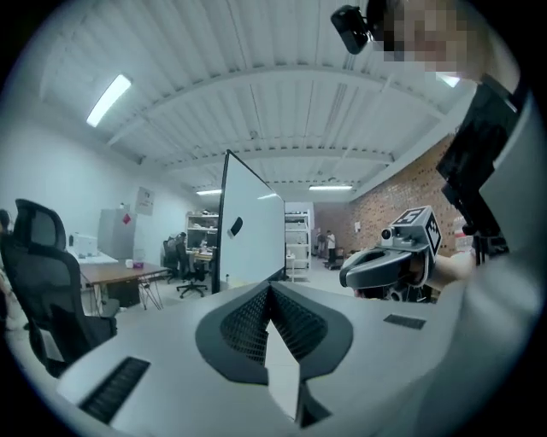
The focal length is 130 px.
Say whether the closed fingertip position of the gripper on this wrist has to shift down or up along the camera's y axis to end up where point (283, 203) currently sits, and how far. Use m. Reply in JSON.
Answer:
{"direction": "up", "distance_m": 0.216}

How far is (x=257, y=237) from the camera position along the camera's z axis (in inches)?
39.16

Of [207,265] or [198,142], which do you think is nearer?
[198,142]

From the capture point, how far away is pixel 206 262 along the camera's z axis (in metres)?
2.550

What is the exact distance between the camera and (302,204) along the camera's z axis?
4331mm

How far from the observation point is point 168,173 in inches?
116.25

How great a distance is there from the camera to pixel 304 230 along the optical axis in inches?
148.09

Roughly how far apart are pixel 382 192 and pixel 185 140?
4595mm

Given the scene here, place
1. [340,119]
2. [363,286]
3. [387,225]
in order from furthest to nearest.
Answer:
1. [387,225]
2. [340,119]
3. [363,286]

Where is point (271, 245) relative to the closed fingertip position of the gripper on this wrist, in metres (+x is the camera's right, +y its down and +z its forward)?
(-0.004, 0.241, 1.133)

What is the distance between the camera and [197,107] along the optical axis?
54.33 inches

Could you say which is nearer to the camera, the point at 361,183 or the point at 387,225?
the point at 387,225

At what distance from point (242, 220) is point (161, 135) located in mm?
2615

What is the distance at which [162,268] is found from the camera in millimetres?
1314

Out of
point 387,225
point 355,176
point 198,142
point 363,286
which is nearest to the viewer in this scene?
point 363,286

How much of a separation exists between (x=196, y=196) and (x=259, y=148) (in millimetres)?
2994

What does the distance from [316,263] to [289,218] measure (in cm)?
250.0

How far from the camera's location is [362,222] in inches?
139.38

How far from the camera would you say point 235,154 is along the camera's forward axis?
2.545 meters

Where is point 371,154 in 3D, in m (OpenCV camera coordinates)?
(2.190, -1.327, 2.245)

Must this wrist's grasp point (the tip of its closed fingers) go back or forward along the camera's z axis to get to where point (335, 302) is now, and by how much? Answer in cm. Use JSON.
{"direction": "back", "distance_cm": 5.4}

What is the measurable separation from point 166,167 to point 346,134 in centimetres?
423.4

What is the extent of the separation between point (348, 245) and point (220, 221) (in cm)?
495.7

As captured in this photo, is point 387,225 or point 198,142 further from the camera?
point 387,225

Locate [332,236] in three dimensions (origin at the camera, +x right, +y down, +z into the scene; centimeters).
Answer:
(234.2, 81.2, 456.8)

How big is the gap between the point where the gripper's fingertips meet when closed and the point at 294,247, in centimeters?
373.1

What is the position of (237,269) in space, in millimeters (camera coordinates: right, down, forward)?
(-201, 321, 721)
